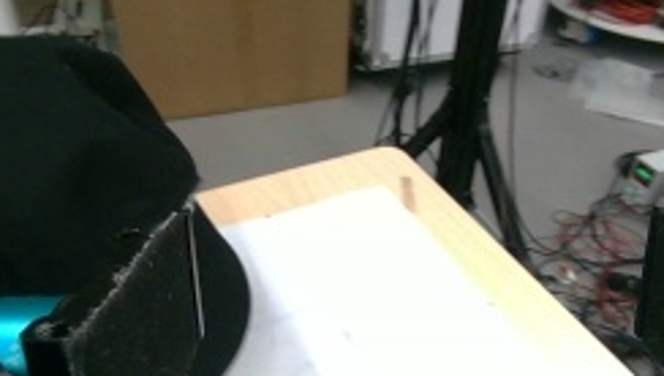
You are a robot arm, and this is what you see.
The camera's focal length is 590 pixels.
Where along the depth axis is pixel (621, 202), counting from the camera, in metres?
1.692 metres
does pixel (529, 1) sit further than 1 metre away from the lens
yes
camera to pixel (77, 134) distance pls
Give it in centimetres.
27.5 centimetres
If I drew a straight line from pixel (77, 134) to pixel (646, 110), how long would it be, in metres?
2.316 metres
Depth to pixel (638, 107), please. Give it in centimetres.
218.7 centimetres
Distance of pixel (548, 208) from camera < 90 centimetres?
no
